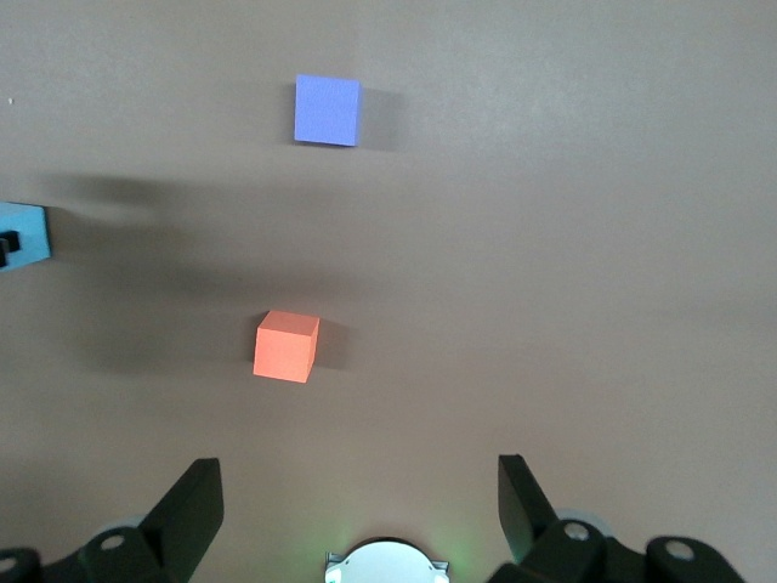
estimated width of the blue block at (328,102) (m): 0.061
which nearer the blue block at (328,102) vs the orange block at (287,334): blue block
estimated width of the orange block at (287,334) (m): 0.065
